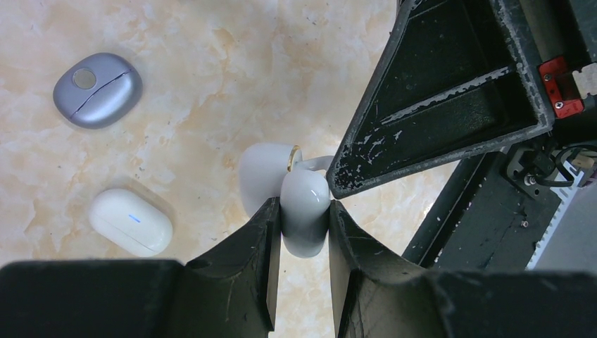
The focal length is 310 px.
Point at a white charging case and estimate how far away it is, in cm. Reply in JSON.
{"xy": [129, 222], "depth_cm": 24.0}
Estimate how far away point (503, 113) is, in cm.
11.5
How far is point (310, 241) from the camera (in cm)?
13.3
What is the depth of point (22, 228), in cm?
24.2
